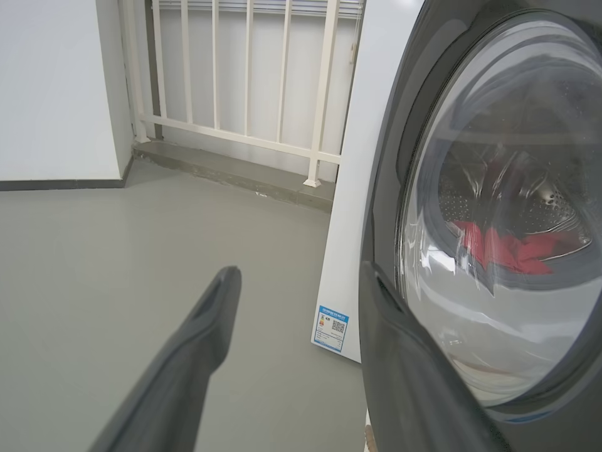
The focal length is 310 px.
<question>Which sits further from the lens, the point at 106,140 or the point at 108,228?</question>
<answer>Between the point at 106,140 and the point at 108,228, the one that lies farther from the camera is the point at 106,140.</answer>
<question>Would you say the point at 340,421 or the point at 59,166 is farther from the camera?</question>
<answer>In this photo, of the point at 340,421 and the point at 59,166, the more distant one is the point at 59,166.</answer>
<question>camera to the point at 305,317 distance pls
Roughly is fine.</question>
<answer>Along the camera's viewing axis, the point at 305,317 is 71 centimetres out.</answer>
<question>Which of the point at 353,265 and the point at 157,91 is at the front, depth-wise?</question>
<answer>The point at 353,265 and the point at 157,91 differ in depth, and the closer of them is the point at 353,265.</answer>
